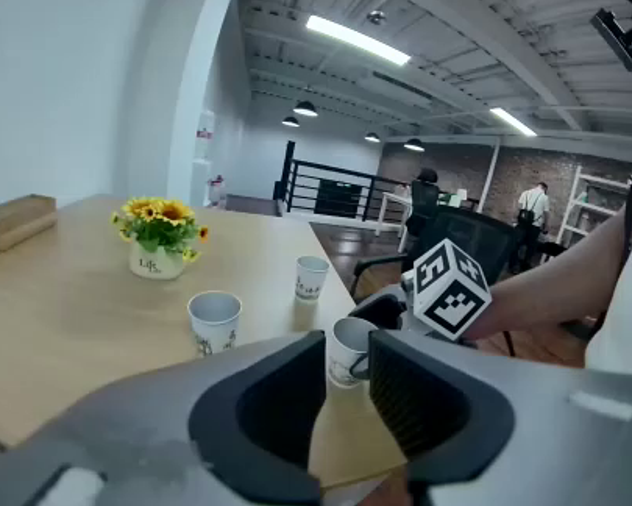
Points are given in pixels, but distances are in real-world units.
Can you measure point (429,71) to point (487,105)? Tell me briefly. The distance of point (429,71) from point (487,105) is about 1.32 m.
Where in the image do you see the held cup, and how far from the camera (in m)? (350,353), 0.29 m
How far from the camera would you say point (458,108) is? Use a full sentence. Seen from the camera, point (458,108) lies at a depth of 3.32 m.
